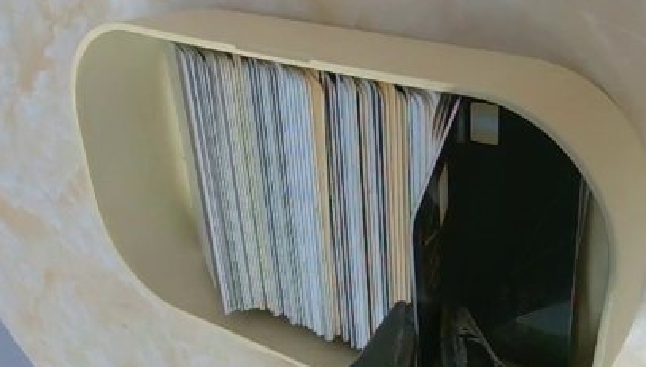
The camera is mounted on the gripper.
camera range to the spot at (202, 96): 21.2 centimetres
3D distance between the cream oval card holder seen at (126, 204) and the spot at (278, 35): 10.0 centimetres
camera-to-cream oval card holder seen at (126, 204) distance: 26.2 centimetres
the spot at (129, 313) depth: 36.7 centimetres
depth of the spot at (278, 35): 19.7 centimetres
